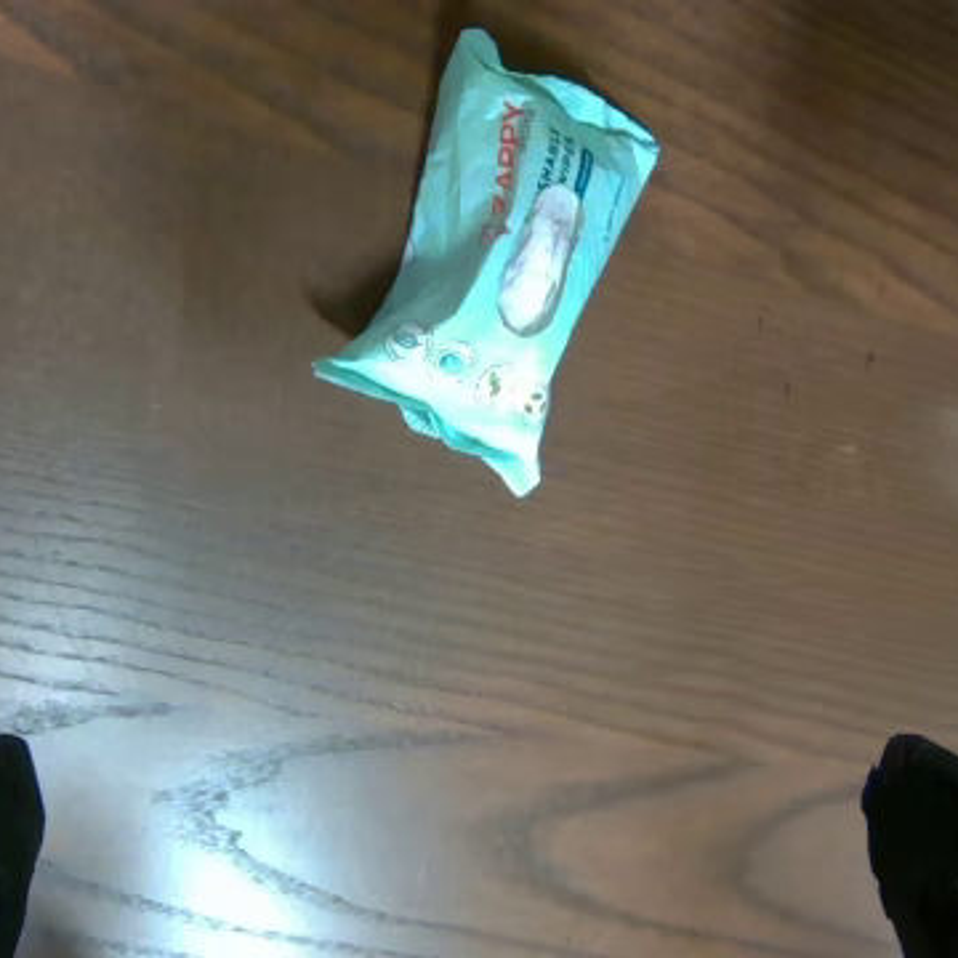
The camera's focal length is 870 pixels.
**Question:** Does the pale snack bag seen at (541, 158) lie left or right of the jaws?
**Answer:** right

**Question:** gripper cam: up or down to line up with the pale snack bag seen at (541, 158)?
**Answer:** up

